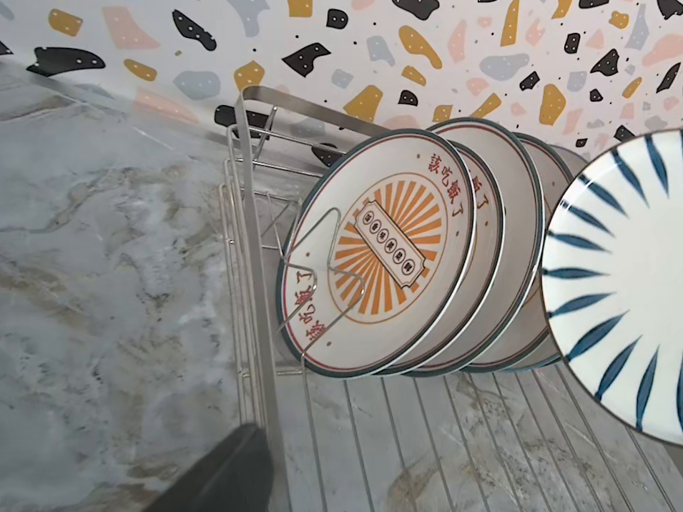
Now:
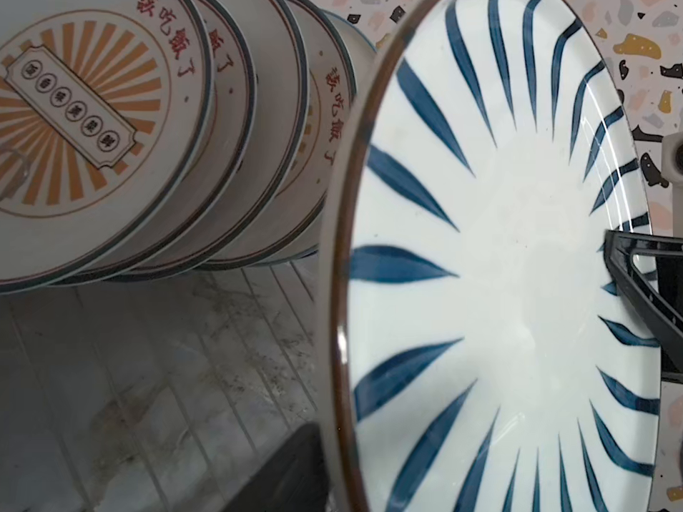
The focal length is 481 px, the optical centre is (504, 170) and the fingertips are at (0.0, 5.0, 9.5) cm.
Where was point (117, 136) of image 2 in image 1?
[413, 263]
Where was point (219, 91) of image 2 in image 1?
[479, 224]
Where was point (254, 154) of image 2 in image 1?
[503, 273]
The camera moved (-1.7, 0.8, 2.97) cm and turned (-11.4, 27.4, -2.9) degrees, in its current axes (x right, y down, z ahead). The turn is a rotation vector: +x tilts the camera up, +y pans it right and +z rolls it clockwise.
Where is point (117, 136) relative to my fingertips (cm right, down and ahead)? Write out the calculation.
Match in image 1: (413, 263)
Lens distortion: small, but non-square pixels can throw off triangulation
Estimated depth ~ 25.0 cm
Right of the camera = (x - centre x) * depth / focal length = (117 - 504) * 25.0 / 481 = -20.1 cm
Down from the camera = (y - centre y) * depth / focal length = (136 - 170) * 25.0 / 481 = -1.8 cm
Offset = (right, down, depth) - fingertips = (-20.1, -1.8, 25.0) - (0.0, 5.0, 9.5) = (-20.1, -6.8, 15.5) cm
Between the fingers? no
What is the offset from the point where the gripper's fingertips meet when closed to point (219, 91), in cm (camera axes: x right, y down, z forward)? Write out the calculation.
Match in image 1: (479, 224)
Lens distortion: small, but non-square pixels can throw off triangulation
Estimated depth ~ 26.9 cm
Right of the camera ~ -16.0 cm
Down from the camera ~ -4.2 cm
Offset = (right, down, depth) - fingertips = (-16.0, -4.2, 26.9) - (0.0, 5.0, 9.5) = (-16.0, -9.2, 17.4) cm
Between the fingers? no
